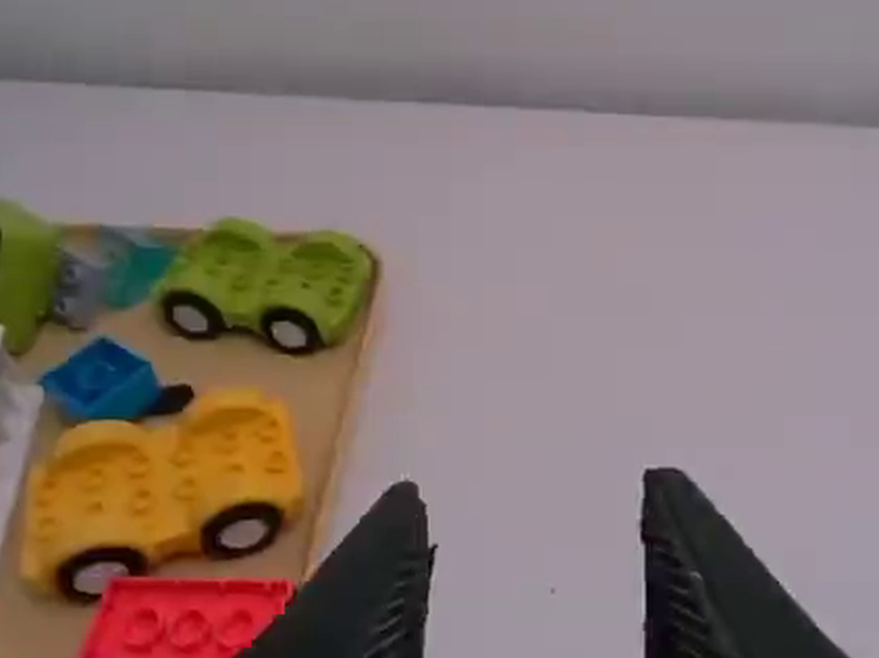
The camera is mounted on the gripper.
Poking the block at (165, 632) so it moves toward the image's vertical centre line: right or left side? Left.
From the camera's own point of view, is the wooden tray at (15, 625) toward its left or right? Left.
When the gripper slides sideways to push the block at (165, 632), which side of the gripper leads, right or left, from the camera's view? Left.
